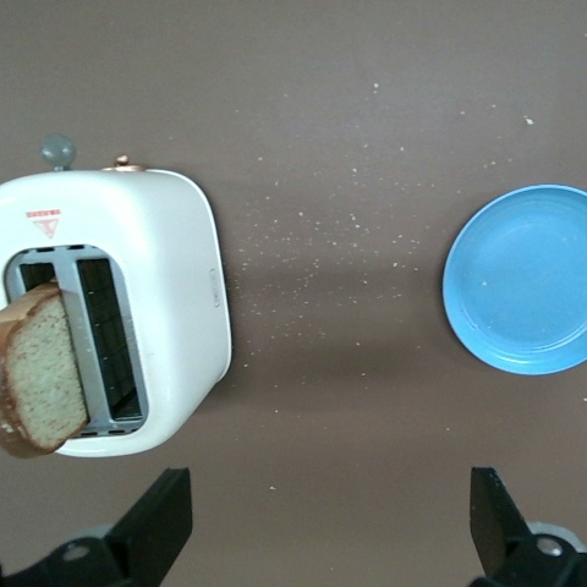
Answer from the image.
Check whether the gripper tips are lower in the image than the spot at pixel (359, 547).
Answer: no
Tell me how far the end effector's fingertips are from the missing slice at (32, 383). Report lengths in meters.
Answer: 0.255 m
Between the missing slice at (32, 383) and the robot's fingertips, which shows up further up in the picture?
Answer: the missing slice at (32, 383)
